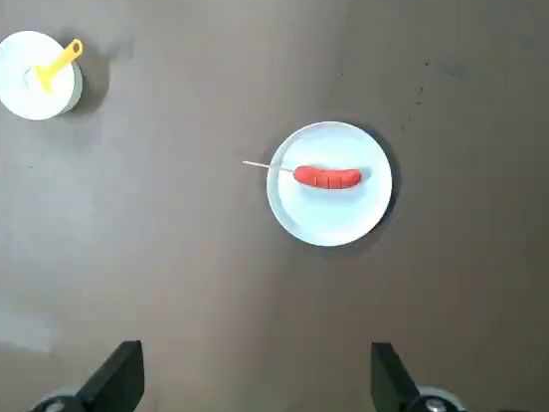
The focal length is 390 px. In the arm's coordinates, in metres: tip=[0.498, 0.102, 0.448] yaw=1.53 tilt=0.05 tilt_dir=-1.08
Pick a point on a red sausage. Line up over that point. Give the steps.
Red sausage: at (313, 176)
Going straight down, the gripper lands at: (288, 206)
Error right in the picture ~ 0.038 m
Error up in the picture ~ 0.046 m
Picture right, in the arm's axes = (cos(yaw), sin(yaw)) = (cos(1.53), sin(1.53)) = (0.041, 0.999)
Picture up, in the arm's axes = (-sin(yaw), cos(yaw)) = (-0.999, 0.041)
Move = error right * picture right + error up * picture up = 0.038 * (0.041, 0.999) + 0.046 * (-0.999, 0.041) = (-0.044, 0.040) m
Target = tip + move = (0.498, 0.102) + (-0.044, 0.040) = (0.454, 0.142) m
Distance to move = sqrt((-0.044)**2 + 0.040**2) = 0.059 m
Lined up to begin with (within 0.02 m)? 0.059 >= 0.02, so no
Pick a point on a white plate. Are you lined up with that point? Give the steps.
White plate: at (320, 216)
Going straight down, the gripper lands at: (288, 206)
Error right in the picture ~ 0.050 m
Error up in the picture ~ -0.017 m
Picture right, in the arm's axes = (cos(yaw), sin(yaw)) = (cos(1.53), sin(1.53)) = (0.041, 0.999)
Picture up, in the arm's axes = (-sin(yaw), cos(yaw)) = (-0.999, 0.041)
Move = error right * picture right + error up * picture up = 0.050 * (0.041, 0.999) + (-0.017) * (-0.999, 0.041) = (0.019, 0.049) m
Target = tip + move = (0.498, 0.102) + (0.019, 0.049) = (0.517, 0.151) m
Distance to move = sqrt(0.019**2 + 0.049**2) = 0.053 m
Lined up (within 0.02 m)? 0.053 >= 0.02, so no
